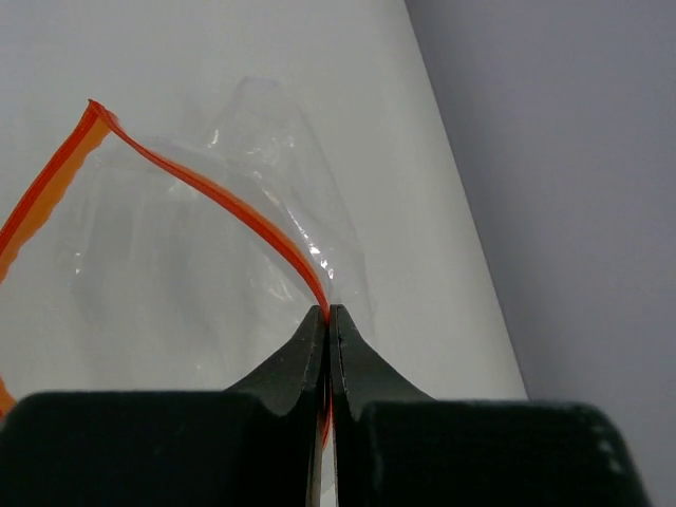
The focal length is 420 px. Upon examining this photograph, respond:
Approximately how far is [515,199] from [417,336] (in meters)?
0.21

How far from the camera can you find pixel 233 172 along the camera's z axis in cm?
36.4

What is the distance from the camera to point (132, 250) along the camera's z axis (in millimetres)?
317

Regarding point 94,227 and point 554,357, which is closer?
point 94,227

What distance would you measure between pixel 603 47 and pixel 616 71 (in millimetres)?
27

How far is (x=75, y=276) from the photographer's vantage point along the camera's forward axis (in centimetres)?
29.9

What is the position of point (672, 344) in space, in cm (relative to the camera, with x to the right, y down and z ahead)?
(31.5, 8.3, 38.5)

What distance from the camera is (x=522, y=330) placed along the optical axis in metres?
0.49

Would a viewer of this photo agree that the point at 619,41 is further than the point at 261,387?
Yes

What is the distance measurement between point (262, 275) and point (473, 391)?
25.9cm

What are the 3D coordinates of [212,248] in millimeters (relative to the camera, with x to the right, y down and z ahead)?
(-104, -7, 345)

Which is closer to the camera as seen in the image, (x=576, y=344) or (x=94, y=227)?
(x=94, y=227)

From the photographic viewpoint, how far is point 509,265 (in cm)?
50.6

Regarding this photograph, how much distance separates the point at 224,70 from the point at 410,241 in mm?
248

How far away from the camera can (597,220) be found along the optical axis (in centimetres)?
42.0

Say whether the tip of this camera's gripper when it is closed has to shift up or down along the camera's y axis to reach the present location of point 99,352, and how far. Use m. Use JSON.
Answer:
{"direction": "down", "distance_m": 0.049}

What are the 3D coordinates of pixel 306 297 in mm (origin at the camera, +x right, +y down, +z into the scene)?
(-28, 36, 372)

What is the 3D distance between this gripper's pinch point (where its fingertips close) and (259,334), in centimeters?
21.3

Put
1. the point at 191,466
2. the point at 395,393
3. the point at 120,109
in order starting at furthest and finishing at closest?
the point at 120,109 > the point at 395,393 > the point at 191,466

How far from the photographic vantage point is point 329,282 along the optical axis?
38.4 centimetres

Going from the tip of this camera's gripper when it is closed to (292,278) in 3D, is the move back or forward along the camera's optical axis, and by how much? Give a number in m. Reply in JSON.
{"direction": "forward", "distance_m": 0.217}

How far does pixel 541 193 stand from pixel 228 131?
0.34 metres

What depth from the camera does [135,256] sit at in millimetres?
317

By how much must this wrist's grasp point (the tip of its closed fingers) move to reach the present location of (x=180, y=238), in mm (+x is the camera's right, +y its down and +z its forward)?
(-124, -35, 186)

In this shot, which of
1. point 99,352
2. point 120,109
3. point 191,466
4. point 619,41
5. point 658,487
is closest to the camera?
point 191,466

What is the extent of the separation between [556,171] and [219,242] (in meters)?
0.36

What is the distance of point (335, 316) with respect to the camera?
129 millimetres
